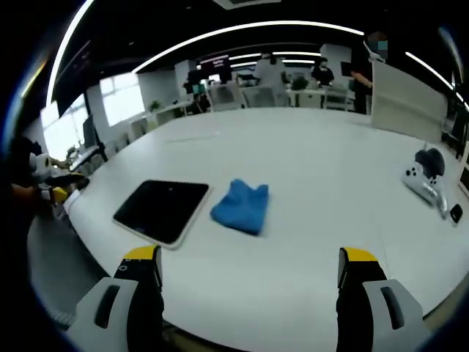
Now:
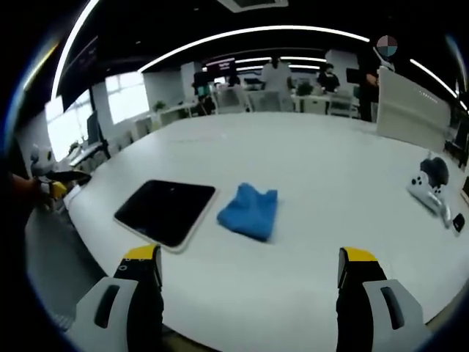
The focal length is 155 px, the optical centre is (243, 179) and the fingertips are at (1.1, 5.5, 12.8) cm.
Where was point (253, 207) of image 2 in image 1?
[244, 202]
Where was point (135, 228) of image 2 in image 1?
[133, 228]
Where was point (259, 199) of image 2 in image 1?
[250, 194]
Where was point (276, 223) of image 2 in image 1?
[268, 217]
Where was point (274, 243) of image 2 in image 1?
[266, 237]
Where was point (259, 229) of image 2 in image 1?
[251, 224]
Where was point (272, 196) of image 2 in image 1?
[263, 191]
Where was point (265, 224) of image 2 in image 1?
[257, 219]
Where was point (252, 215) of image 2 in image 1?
[244, 210]
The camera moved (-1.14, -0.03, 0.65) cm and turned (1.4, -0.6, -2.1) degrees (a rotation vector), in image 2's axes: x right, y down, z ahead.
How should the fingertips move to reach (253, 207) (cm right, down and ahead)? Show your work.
In image 1: (244, 202)
Lens distortion: small
Corrected for the turn = (244, 202) rotated by (-1.4, 0.6, 2.1) degrees = (245, 206)
Shift in x = 245 − 253 = -8 px, too small to triangulate
Depth by eye ≈ 24.5 cm
Right of the camera = (x − centre x) × depth / focal length = (253 − 243) × 24.5 / 155 = 1.6 cm
Down from the camera = (y − centre y) × depth / focal length = (207 − 179) × 24.5 / 155 = 4.4 cm
Offset = (right, down, depth) − fingertips = (1.6, 4.4, 24.5) − (1.1, 5.5, 12.8) = (0.5, -1.1, 11.7) cm
Between the fingers? no
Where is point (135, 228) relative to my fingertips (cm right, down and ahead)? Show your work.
In image 1: (133, 228)
Lens distortion: too large to triangulate
Depth by eye ≈ 23.5 cm
Right of the camera ≈ -20.8 cm
Down from the camera ≈ 9.4 cm
Offset = (right, down, depth) − fingertips = (-20.8, 9.4, 23.5) − (1.1, 5.5, 12.8) = (-21.9, 3.9, 10.7) cm
Between the fingers? no
